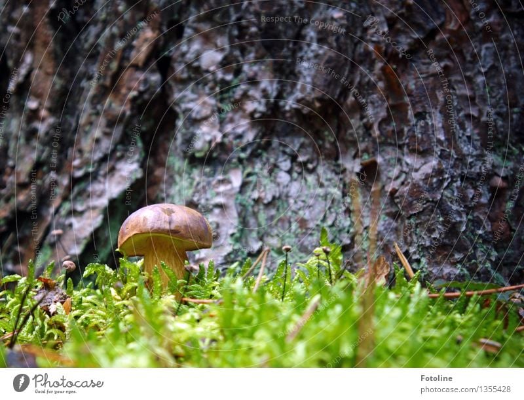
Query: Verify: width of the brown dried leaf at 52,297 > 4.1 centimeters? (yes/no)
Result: no
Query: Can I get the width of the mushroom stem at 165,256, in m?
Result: approx. 0.027 meters
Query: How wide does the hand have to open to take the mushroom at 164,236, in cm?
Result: approx. 6.0 centimeters
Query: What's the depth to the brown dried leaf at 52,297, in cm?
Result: approx. 37.7 centimeters
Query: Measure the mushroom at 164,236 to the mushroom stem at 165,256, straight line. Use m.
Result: approx. 0.026 meters
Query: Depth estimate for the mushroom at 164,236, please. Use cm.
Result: approx. 39.8 centimeters
